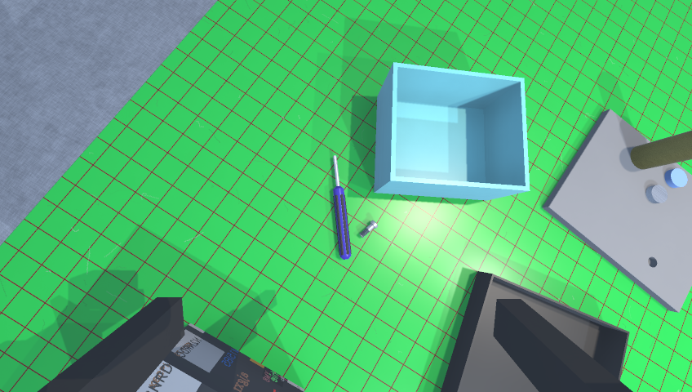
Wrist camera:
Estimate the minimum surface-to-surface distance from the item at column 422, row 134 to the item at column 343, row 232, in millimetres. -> 34 millimeters
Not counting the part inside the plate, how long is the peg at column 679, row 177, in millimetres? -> 7 millimeters
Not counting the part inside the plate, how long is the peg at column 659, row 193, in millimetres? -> 6 millimeters
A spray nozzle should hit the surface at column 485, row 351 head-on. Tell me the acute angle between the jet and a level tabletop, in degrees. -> 90 degrees
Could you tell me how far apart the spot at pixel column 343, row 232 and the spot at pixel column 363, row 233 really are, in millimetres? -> 24 millimeters
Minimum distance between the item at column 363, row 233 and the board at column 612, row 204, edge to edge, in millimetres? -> 205 millimeters
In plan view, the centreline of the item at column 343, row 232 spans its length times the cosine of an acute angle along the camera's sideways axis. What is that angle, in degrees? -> 84 degrees
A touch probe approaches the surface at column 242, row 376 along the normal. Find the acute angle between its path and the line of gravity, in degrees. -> 90 degrees
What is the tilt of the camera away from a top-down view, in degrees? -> 11 degrees
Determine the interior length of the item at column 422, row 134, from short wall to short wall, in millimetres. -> 128 millimeters
